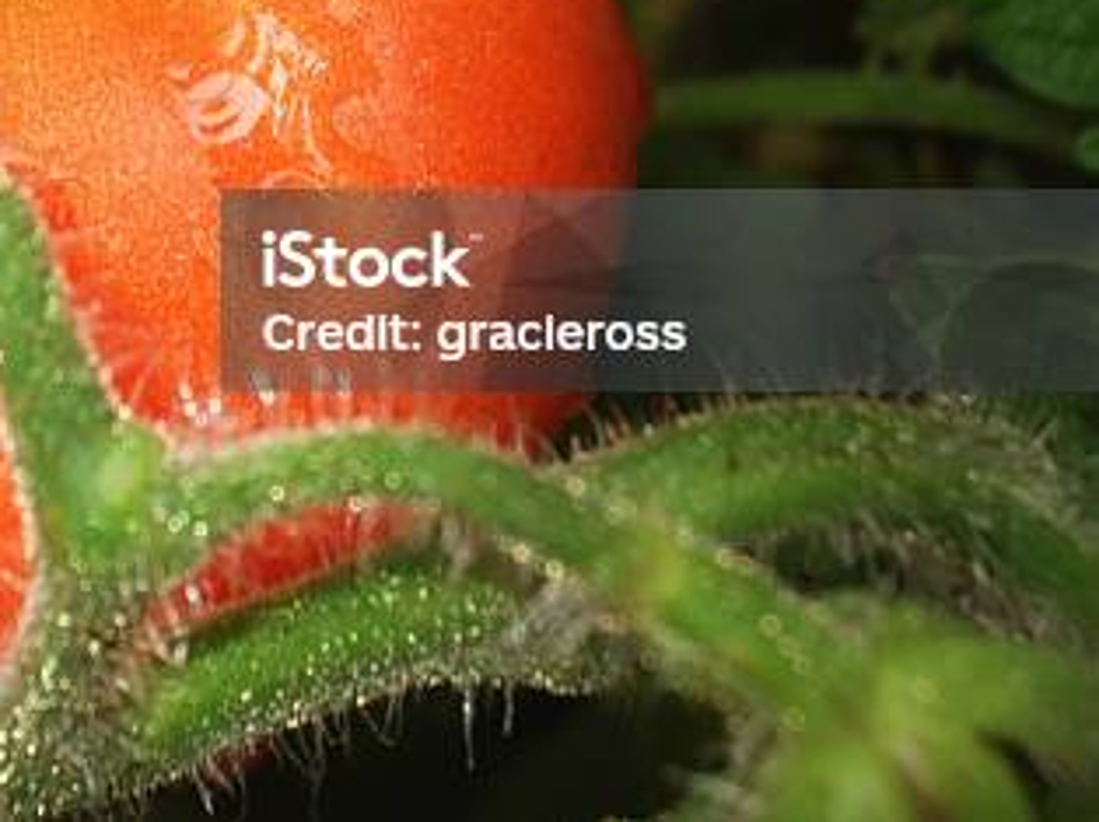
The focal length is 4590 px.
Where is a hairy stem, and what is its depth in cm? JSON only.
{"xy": [558, 536], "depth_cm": 21.8}
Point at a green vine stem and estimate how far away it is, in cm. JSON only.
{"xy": [869, 106], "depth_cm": 33.5}
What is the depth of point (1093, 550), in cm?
24.3
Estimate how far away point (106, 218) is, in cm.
24.2
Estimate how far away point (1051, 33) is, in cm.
29.0
